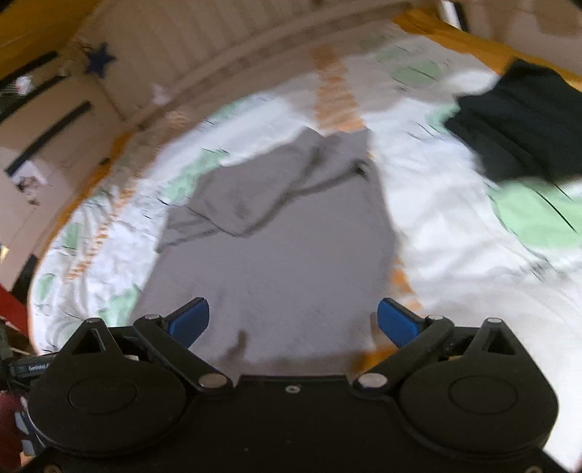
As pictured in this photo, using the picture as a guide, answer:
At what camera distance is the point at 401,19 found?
0.791 m

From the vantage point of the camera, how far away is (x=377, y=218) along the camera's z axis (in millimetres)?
293

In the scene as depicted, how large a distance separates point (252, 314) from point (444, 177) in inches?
10.61

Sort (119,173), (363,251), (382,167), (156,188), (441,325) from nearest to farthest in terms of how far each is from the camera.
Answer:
(441,325) < (363,251) < (382,167) < (156,188) < (119,173)

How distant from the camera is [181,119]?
124.9 cm

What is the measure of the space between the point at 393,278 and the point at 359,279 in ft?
0.106

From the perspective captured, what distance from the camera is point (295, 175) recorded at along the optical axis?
1.351ft

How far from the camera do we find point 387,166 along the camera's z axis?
0.350m

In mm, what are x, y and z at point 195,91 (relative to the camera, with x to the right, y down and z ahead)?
(-546, -806, 1257)

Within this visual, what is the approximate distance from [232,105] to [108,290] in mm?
834

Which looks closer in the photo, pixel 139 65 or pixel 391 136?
pixel 391 136

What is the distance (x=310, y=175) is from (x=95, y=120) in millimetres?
1558

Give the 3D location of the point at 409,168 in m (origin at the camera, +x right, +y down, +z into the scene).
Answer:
(0.151, -0.093, 0.327)

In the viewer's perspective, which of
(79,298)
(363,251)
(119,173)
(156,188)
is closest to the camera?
(363,251)

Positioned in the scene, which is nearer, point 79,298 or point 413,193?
point 413,193

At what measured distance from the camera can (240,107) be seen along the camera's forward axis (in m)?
0.898

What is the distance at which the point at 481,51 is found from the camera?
0.428m

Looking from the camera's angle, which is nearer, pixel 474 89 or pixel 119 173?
pixel 474 89

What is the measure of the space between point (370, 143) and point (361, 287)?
0.268 m

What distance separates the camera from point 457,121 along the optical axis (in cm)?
32.7

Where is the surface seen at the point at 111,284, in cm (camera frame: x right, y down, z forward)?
(-41.4, 10.3, 50.5)

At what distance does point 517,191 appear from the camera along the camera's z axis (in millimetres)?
205

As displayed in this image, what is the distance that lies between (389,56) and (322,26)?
54.0cm
